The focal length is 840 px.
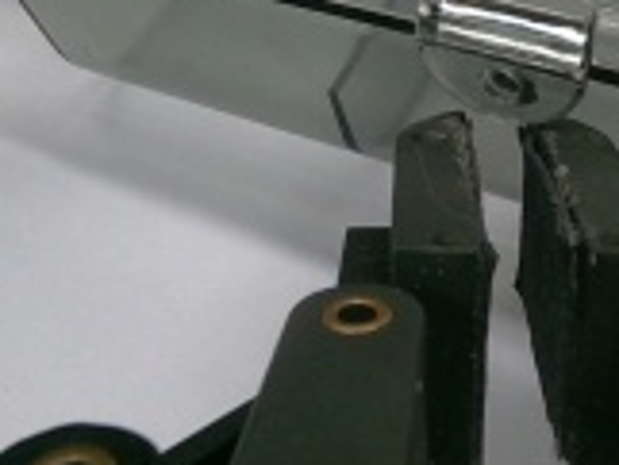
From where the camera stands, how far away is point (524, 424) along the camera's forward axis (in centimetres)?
11.6

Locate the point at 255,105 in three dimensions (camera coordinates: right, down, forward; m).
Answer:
(-0.008, -0.021, 0.137)

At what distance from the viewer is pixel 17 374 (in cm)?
14.2

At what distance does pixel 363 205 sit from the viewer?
140 millimetres

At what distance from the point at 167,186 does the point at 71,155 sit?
22mm

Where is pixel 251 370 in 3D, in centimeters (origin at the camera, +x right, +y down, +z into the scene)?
(-0.8, 2.1, 13.2)

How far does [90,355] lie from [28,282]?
0.020m

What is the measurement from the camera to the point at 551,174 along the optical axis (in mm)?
78

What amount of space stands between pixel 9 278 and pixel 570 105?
105 mm

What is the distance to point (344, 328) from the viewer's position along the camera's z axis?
0.065 m

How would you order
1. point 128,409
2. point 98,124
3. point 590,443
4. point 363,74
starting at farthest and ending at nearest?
point 98,124 > point 128,409 > point 363,74 > point 590,443

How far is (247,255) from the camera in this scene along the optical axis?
142 millimetres

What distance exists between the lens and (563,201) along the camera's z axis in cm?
7.3

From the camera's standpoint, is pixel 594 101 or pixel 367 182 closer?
pixel 594 101

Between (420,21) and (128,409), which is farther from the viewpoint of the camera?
(128,409)

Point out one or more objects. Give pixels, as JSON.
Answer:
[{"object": "small clear latch", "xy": [513, 48]}]

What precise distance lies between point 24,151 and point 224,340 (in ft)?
0.194

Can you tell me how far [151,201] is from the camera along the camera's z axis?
15.3 centimetres
